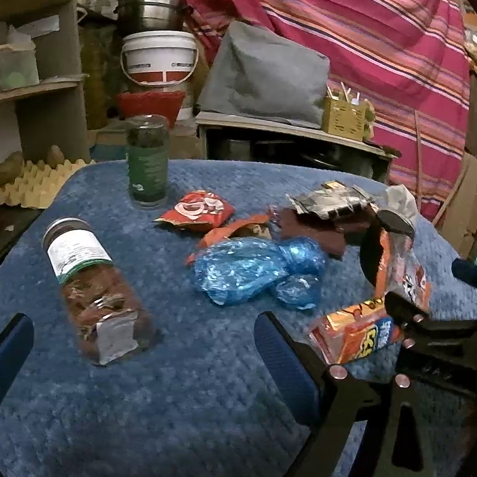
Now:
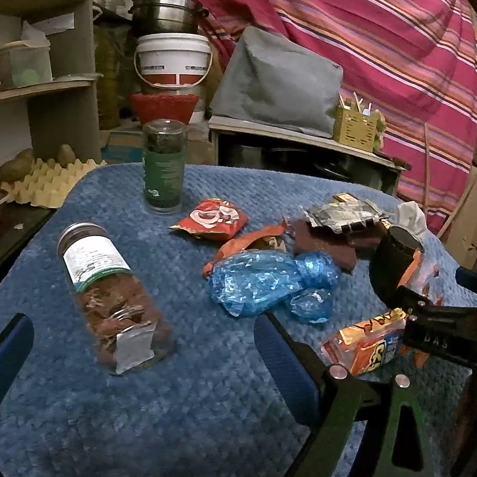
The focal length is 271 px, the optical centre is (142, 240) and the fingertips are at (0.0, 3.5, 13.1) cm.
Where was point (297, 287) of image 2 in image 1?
[283, 273]
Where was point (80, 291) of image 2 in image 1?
[62, 283]
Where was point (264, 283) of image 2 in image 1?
[248, 270]
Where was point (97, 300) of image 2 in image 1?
[79, 291]
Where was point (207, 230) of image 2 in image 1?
[191, 221]
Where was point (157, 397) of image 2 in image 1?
[140, 387]
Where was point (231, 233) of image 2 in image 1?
[215, 223]
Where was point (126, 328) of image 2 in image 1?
[105, 317]
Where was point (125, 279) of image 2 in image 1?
[105, 270]
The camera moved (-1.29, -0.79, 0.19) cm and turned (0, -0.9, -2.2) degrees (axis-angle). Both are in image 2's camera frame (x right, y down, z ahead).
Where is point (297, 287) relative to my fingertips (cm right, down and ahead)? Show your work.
In image 1: (283, 273)
Lens distortion: too large to triangulate
Depth by eye ≈ 20.8 cm
Right of the camera ≈ 13.8 cm
Down from the camera ≈ 4.1 cm
Offset = (right, down, depth) - fingertips = (13.8, 4.1, 20.8) - (0.0, 3.5, 13.1) = (13.8, 0.6, 7.7) cm
If I closed now, would that point be between the fingertips? no
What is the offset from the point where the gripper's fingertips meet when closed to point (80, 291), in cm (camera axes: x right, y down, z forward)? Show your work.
In image 1: (62, 283)
Lens distortion: too large to triangulate
Depth by eye ≈ 20.3 cm
Right of the camera = (x - centre x) · depth / focal length = (80 - 142) · 20.3 / 271 = -4.6 cm
Down from the camera = (y - centre y) · depth / focal length = (291 - 240) · 20.3 / 271 = 3.8 cm
Offset = (right, down, depth) - fingertips = (-4.6, 3.8, 20.3) - (0.0, 3.5, 13.1) = (-4.6, 0.3, 7.2) cm
If I closed now, would that point be between the fingertips? no
